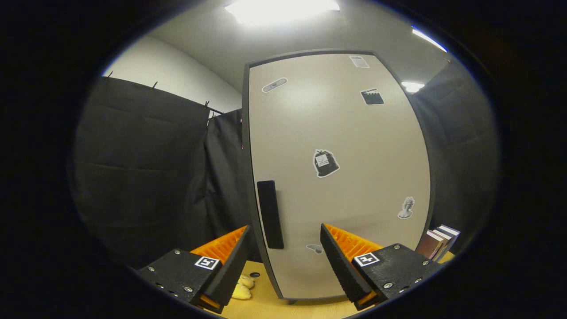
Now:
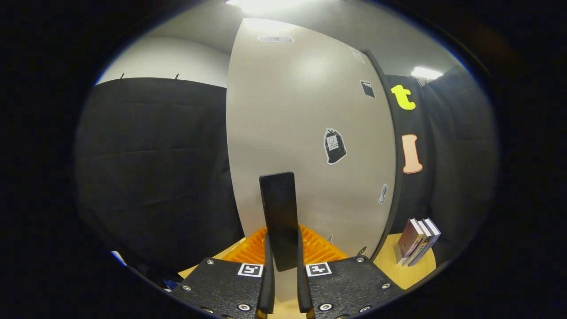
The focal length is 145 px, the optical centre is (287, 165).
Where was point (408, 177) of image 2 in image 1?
hidden
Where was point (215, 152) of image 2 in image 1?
[192, 175]
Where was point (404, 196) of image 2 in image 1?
hidden
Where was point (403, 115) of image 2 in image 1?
hidden
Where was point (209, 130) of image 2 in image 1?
[186, 152]
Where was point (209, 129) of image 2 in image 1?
[186, 150]
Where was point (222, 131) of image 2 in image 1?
[198, 153]
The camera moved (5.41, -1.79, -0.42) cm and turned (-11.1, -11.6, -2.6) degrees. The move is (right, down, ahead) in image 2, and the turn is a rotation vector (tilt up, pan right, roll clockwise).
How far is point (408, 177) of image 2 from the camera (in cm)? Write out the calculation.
In image 1: hidden, so can't triangulate
Depth ≈ 69.4 cm
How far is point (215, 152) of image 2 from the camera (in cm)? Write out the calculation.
In image 1: (192, 175)
Lens distortion: too large to triangulate
Depth ≈ 112.0 cm
